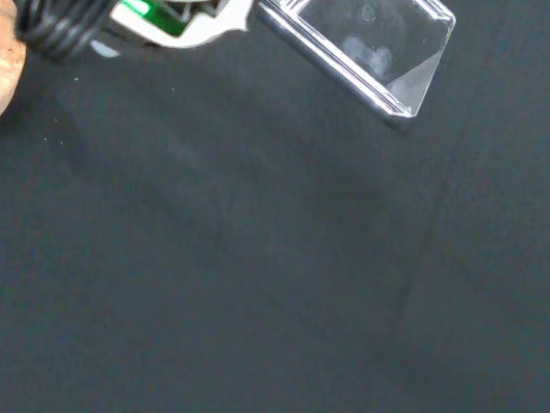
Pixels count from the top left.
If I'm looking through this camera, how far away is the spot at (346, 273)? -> 358 mm
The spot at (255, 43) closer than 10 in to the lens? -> no
